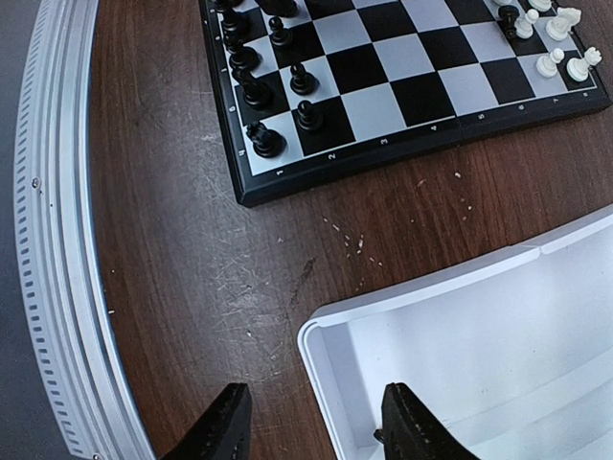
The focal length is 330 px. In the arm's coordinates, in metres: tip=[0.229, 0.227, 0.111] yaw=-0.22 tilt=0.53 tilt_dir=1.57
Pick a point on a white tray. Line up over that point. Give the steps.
White tray: at (431, 307)
Where the gripper would land: (337, 333)
Gap right in the image: about 0.057 m
Gap up in the image: about 0.015 m
Image right, in the arm's axes = (cos(yaw), sin(yaw)) = (cos(-0.22), sin(-0.22)) = (0.976, -0.218)
Image up, in the arm's axes = (-sin(yaw), cos(yaw)) = (0.218, 0.976)
Move = gap right * image right + gap up * image up = 0.057 * (0.976, -0.218) + 0.015 * (0.218, 0.976) = (0.059, 0.002) m
Target = tip + move = (0.229, 0.227) + (0.059, 0.002) = (0.288, 0.229) m
Distance to move = sqrt(0.059^2 + 0.002^2) = 0.059 m
Lined up before moving (within 0.02 m)? 0.059 >= 0.02, so no
